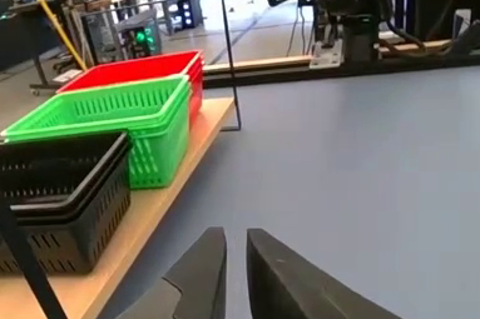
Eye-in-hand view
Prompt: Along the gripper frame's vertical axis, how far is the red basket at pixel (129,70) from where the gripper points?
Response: up by 0.012 m

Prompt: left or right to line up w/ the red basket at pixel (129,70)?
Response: left

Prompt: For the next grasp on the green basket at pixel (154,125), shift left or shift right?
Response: left

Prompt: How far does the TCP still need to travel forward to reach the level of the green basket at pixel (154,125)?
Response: 0.227 m

